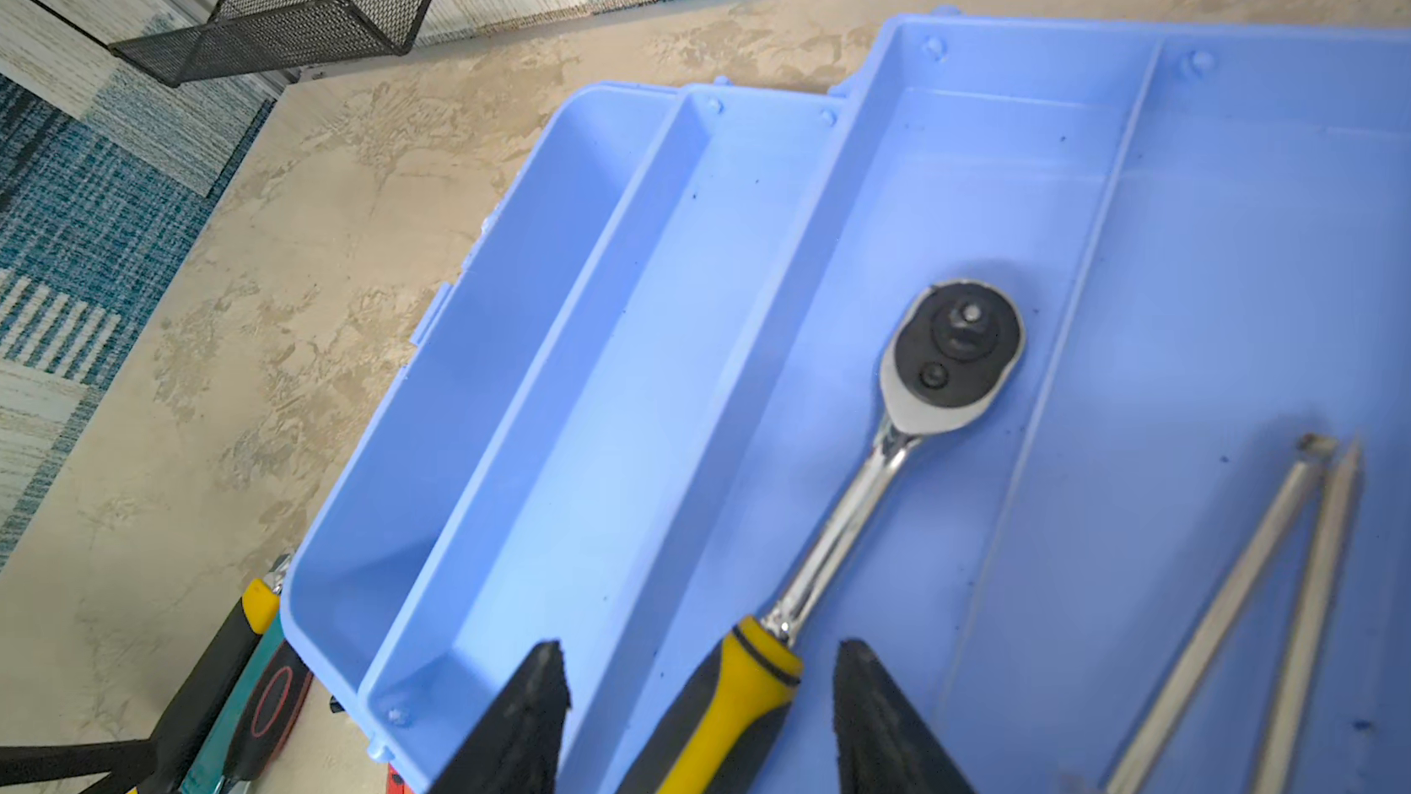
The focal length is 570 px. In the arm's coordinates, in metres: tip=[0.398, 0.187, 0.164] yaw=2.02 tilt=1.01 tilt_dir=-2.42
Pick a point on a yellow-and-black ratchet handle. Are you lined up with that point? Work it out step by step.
Yellow-and-black ratchet handle: at (721, 724)
Where the gripper would land, going straight down: (734, 682)
Error right in the image ~ -0.003 m
Error up in the image ~ -0.006 m
Image right, in the arm's axes = (cos(yaw), sin(yaw)) = (cos(2.02), sin(2.02)) = (-0.434, 0.901)
Image up, in the arm's axes = (-sin(yaw), cos(yaw)) = (-0.901, -0.434)
Move = error right * image right + error up * image up = -0.003 * (-0.434, 0.901) + (-0.006) * (-0.901, -0.434) = (0.007, 0.000) m
Goal = tip + move = (0.398, 0.187) + (0.007, 0.000) = (0.405, 0.187) m
Distance to move = sqrt(0.007**2 + 0.000**2) = 0.007 m
Lined up (within 0.02 m)? 0.007 < 0.02, so yes
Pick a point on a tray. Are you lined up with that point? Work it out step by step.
Tray: at (1212, 224)
Where the gripper would land, going straight down: (734, 682)
Error right in the image ~ 0.109 m
Error up in the image ~ 0.083 m
Image right, in the arm's axes = (cos(yaw), sin(yaw)) = (cos(2.02), sin(2.02)) = (-0.434, 0.901)
Image up, in the arm's axes = (-sin(yaw), cos(yaw)) = (-0.901, -0.434)
Move = error right * image right + error up * image up = 0.109 * (-0.434, 0.901) + 0.083 * (-0.901, -0.434) = (-0.122, 0.062) m
Goal = tip + move = (0.398, 0.187) + (-0.122, 0.062) = (0.276, 0.249) m
Distance to move = sqrt((-0.122)**2 + 0.062**2) = 0.137 m
Lined up (within 0.02 m)? 0.137 >= 0.02, so no
